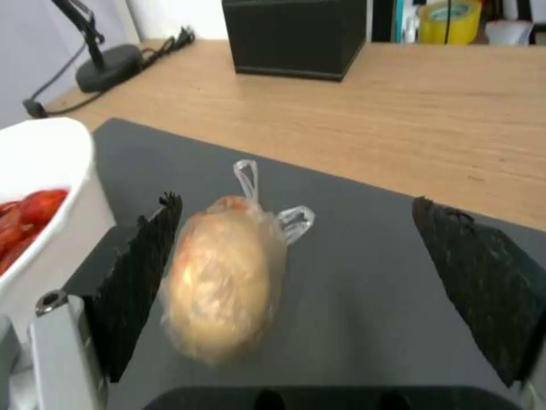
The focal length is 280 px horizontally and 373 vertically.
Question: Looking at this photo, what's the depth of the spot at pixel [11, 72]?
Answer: 65.4 centimeters

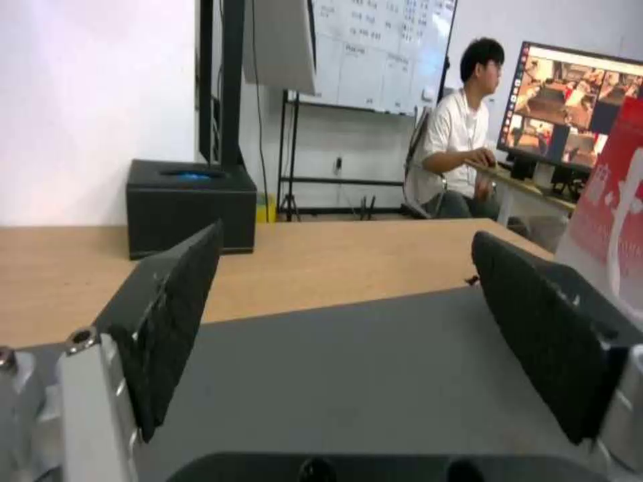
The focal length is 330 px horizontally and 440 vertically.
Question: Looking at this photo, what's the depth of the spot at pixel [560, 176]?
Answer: 152.3 centimeters

